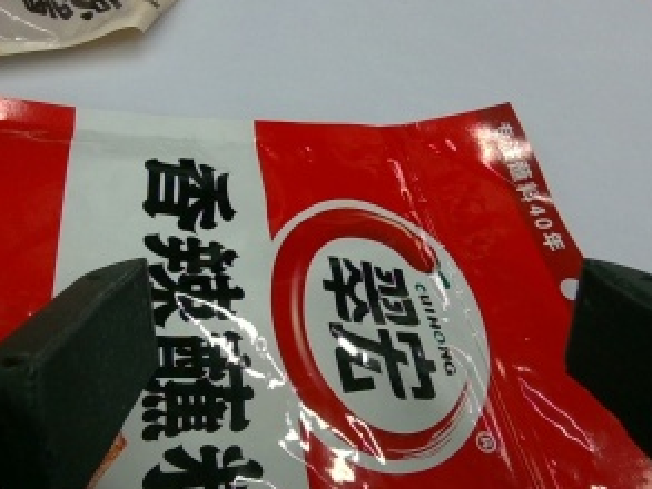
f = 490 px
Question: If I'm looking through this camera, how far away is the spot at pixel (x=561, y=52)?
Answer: about 10.1 inches

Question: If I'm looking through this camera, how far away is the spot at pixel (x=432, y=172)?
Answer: about 7.0 inches

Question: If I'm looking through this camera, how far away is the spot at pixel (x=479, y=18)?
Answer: about 10.0 inches

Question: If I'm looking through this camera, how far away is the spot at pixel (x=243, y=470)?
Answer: about 4.3 inches

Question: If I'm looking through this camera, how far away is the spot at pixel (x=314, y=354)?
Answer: about 5.1 inches

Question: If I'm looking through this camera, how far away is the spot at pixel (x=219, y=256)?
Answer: about 5.4 inches

